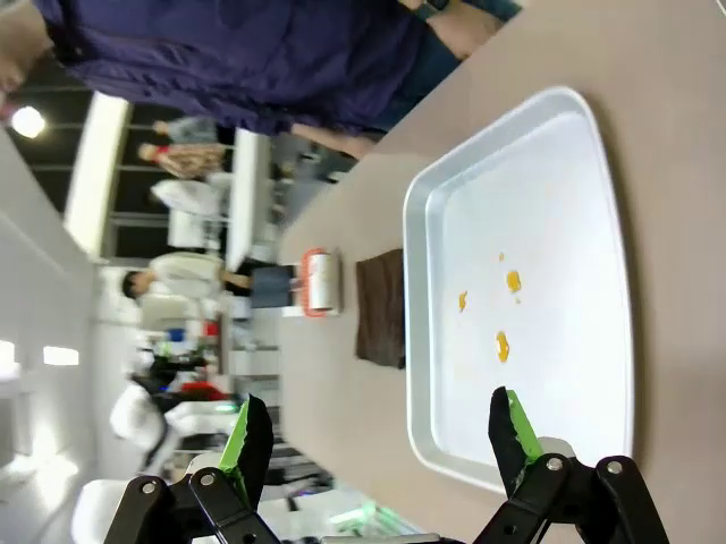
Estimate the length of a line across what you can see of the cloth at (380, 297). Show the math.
True span: about 16.4 cm
Edges: (380, 256), (380, 364)
Apparent span = 364 - 256 = 108 px
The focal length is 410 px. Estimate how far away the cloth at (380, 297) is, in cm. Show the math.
Distance = focal length * true span / apparent span = 410 * 16.4 / 108 = 62.3 cm
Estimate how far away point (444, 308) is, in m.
0.489
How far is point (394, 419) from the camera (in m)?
0.584
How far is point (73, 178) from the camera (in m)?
4.278
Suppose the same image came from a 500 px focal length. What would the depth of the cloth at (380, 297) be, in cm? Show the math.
Distance = focal length * true span / apparent span = 500 * 16.4 / 108 = 75.9 cm
